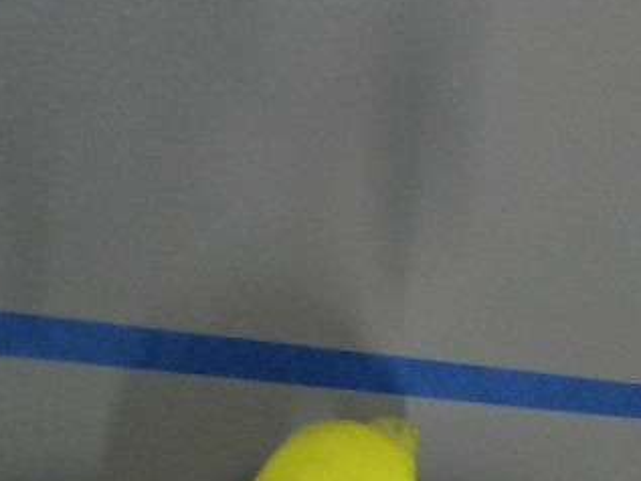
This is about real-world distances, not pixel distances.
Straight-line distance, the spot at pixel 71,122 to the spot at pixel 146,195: 1.0 inches.
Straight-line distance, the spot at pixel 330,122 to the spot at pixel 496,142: 1.9 inches.
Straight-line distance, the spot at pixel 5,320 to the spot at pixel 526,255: 5.5 inches.
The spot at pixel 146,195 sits 8.5 inches from the camera.
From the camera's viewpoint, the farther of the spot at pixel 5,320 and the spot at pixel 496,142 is the spot at pixel 496,142.
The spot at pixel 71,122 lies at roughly 8.1 inches from the camera.
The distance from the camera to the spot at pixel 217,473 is 9.0 inches.
